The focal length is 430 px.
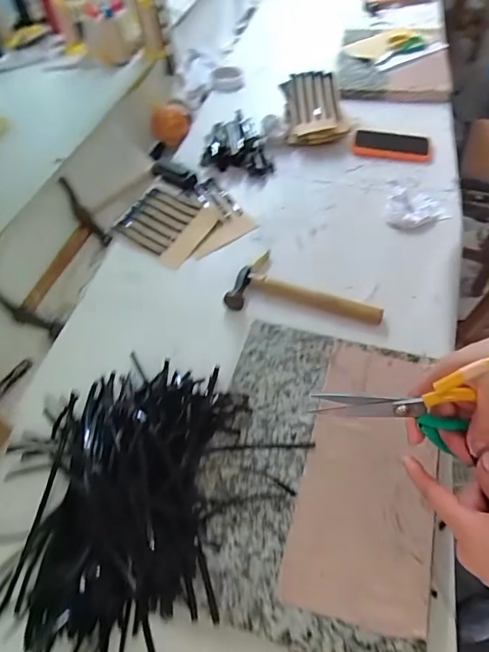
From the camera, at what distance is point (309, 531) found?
1.620ft

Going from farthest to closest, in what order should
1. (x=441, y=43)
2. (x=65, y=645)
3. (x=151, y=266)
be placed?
(x=441, y=43) > (x=151, y=266) > (x=65, y=645)

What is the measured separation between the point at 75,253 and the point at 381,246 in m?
0.57

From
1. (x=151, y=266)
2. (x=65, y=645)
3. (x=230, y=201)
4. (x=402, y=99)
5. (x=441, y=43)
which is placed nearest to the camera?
(x=65, y=645)

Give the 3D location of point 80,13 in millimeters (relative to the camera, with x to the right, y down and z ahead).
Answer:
(-407, -778, 1075)

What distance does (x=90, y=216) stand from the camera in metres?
0.86

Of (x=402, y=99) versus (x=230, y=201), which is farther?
(x=402, y=99)

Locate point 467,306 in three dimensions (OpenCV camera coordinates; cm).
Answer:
(79.9, -7.0, 154.8)

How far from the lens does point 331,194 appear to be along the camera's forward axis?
0.85 meters

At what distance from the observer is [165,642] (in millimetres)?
451

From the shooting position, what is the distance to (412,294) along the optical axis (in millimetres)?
714

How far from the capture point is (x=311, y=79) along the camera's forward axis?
3.280ft

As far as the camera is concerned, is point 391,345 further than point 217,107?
No

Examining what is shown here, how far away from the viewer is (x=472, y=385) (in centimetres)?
34.9

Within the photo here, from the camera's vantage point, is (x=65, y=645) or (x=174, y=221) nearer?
(x=65, y=645)

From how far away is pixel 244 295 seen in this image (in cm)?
70.1

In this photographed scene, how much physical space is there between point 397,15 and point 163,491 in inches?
64.75

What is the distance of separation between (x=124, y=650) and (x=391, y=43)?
4.859ft

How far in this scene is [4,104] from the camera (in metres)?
1.21

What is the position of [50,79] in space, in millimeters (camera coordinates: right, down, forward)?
(-510, -649, 1139)

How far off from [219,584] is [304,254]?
1.730ft

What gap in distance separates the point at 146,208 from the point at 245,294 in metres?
0.31

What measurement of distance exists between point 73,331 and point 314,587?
1.645 feet
